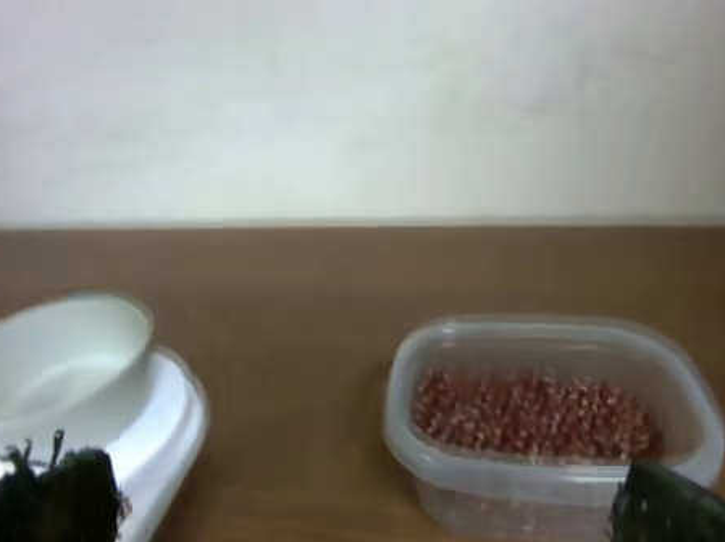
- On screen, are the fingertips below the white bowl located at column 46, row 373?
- yes
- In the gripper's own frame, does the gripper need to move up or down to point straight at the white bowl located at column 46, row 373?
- down
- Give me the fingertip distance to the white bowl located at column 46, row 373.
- 34.4 centimetres
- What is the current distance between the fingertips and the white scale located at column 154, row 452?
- 25.4 centimetres
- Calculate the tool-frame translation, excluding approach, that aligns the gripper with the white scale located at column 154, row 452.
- left 12.9 centimetres, then down 14.3 centimetres
